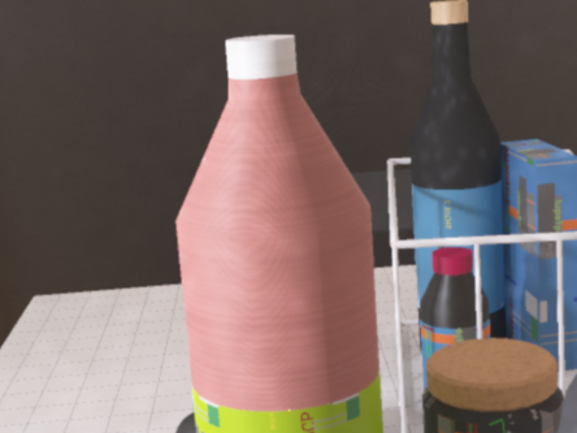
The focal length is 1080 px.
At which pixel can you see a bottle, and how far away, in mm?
[458, 164], 881 mm

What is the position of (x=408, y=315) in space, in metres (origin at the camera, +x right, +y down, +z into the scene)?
(0.116, 0.096, 1.049)

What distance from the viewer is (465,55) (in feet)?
2.91

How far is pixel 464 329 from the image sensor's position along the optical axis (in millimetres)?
787

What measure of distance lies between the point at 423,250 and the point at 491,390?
389mm

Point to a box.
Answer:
(533, 265)

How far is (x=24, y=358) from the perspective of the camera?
39.94 inches

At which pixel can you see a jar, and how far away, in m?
(491, 424), 0.535 m

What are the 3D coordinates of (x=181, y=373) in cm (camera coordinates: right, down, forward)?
(-9.3, 13.6, 94.5)

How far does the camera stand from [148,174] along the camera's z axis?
114.43 inches

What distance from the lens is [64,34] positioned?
9.087 feet

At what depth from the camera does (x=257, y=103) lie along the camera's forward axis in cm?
46.5

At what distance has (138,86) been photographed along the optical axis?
2.85 m

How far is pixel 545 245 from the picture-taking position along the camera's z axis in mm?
857
